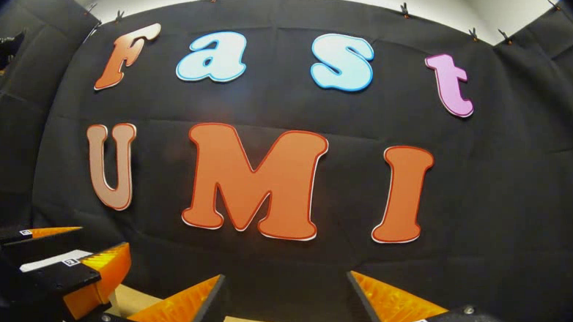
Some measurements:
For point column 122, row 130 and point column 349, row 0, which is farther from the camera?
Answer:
point column 349, row 0
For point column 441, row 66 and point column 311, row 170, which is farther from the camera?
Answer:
point column 441, row 66
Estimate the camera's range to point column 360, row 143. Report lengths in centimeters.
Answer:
around 57.0 centimeters
